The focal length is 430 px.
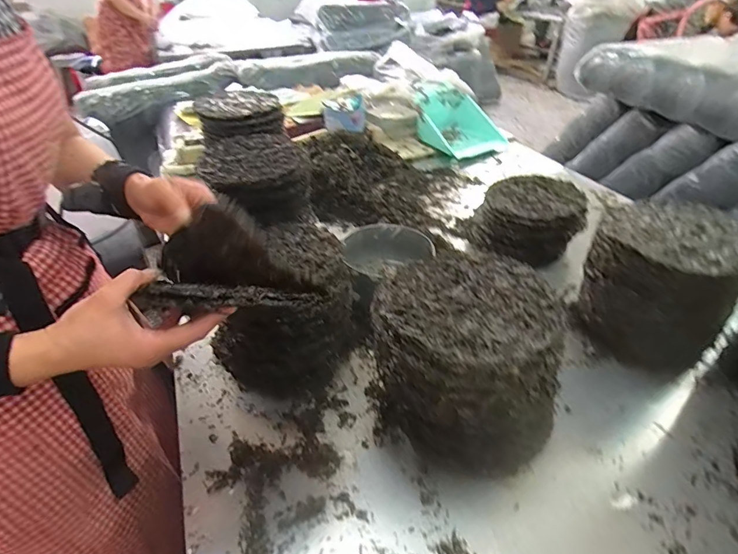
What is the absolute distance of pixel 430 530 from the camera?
50.7 centimetres

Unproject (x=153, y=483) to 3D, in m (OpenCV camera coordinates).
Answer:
(-0.316, 0.301, 0.612)

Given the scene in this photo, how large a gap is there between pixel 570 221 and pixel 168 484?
856 mm

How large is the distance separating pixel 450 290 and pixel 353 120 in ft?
3.326

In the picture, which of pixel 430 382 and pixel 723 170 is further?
pixel 723 170

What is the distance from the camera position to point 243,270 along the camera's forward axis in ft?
1.366

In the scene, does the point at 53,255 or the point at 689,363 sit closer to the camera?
the point at 53,255

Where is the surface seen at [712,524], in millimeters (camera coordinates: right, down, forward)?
(399, 289, 529)

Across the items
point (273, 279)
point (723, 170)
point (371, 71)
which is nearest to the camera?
point (273, 279)

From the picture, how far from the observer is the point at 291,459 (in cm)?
57.1

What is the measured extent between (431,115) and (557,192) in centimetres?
66.5

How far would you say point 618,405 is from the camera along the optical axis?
656 millimetres

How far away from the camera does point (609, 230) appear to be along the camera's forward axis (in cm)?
68.2

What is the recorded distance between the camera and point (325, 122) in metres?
1.411

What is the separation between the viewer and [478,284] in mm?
549

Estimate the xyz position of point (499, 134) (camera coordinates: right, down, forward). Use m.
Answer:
(0.436, -0.482, 1.489)

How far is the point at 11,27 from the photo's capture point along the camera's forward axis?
38.0cm

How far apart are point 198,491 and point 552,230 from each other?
762mm

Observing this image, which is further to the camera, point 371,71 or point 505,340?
point 371,71

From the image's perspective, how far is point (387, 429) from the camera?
0.609 m

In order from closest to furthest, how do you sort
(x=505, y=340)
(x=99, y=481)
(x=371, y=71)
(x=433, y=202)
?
(x=505, y=340) < (x=99, y=481) < (x=433, y=202) < (x=371, y=71)

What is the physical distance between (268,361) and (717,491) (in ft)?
1.959

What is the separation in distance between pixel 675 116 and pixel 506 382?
1.700m
